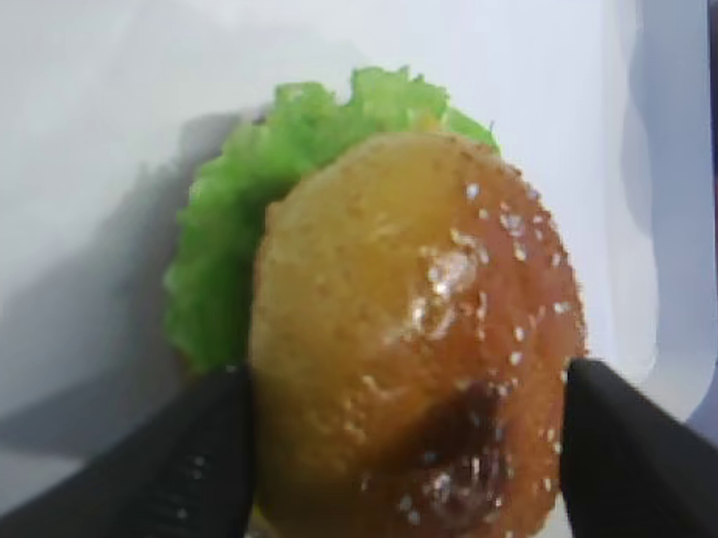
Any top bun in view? yes
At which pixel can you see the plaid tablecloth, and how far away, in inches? no plaid tablecloth in view
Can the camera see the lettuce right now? yes
